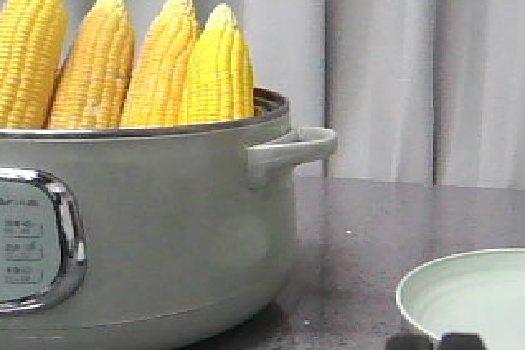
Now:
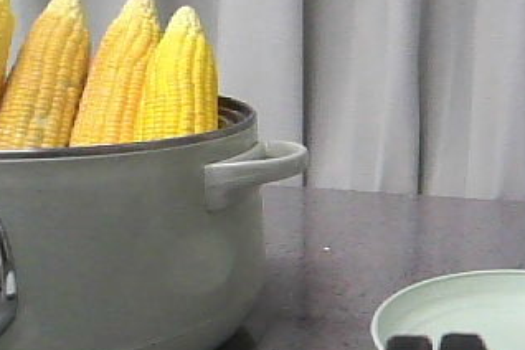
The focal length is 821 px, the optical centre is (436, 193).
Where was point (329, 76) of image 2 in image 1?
[348, 71]
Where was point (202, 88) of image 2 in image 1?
[239, 79]
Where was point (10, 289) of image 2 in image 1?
[80, 255]
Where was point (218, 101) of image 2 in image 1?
[253, 91]
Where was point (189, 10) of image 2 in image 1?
[225, 8]
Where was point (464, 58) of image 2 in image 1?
[477, 54]
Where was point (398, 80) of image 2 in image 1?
[414, 74]
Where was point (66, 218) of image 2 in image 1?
[129, 192]
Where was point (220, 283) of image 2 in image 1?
[260, 254]
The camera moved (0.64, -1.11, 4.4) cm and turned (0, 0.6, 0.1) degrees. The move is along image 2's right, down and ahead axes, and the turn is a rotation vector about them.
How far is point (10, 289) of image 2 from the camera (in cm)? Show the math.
Same point in image 1: (80, 255)
Lens distortion: too large to triangulate
Depth by eye ~ 35.7 cm
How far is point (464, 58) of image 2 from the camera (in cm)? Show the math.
Same point in image 1: (477, 54)
Lens distortion: small
Without the rotation = (477, 54) rotated by (0, -0.6, -0.1) degrees = (468, 54)
Parallax in x = 468 - 464 = 4 px, too small to triangulate
Depth by eye ~ 85.2 cm
